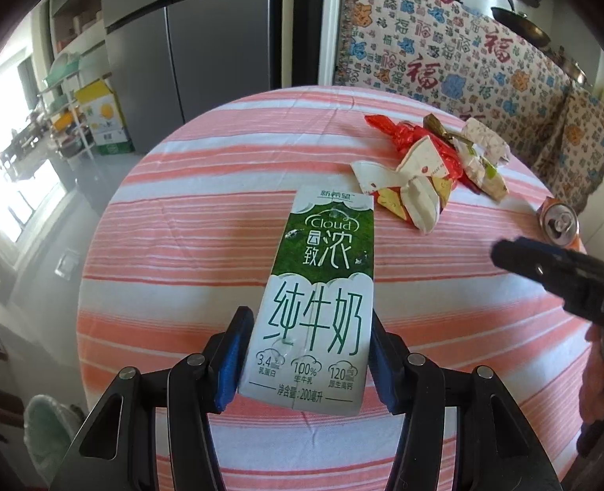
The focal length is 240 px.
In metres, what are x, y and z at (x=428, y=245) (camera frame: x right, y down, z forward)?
(0.101, 0.000, 0.176)

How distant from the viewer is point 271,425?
0.10 metres

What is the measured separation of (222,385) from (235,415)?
2.30 inches

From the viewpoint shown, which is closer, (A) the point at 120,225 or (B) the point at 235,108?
(A) the point at 120,225

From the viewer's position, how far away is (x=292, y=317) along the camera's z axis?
0.308 ft

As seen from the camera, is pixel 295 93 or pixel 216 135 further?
pixel 295 93

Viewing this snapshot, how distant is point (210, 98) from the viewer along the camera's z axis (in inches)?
32.26

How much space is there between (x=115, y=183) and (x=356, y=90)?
1.32 m

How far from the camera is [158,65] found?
683 millimetres

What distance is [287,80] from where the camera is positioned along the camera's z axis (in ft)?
2.40

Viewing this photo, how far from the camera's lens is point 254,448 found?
92mm

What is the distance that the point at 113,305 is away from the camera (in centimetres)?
13.2

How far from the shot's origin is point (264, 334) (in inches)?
3.55

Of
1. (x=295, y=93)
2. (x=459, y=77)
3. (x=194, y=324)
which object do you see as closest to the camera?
(x=194, y=324)

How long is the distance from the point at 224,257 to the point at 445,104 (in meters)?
0.96

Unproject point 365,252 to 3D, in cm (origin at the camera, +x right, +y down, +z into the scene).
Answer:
(3.0, 0.3, 11.1)

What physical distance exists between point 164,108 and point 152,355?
1.17m

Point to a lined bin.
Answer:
(47, 435)
